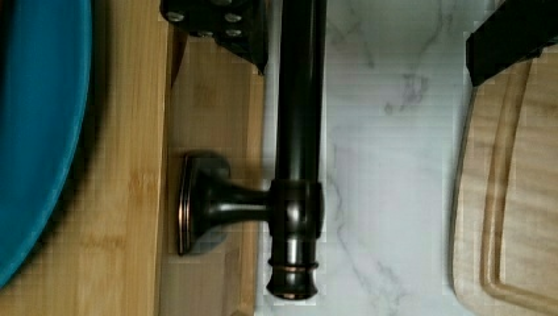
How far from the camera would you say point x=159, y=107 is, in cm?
16.4cm
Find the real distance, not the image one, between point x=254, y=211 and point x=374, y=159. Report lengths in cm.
10.8cm
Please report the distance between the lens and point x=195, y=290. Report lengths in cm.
20.1cm
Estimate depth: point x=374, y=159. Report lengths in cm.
27.1cm
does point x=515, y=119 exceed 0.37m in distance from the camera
nope
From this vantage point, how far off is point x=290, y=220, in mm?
188mm
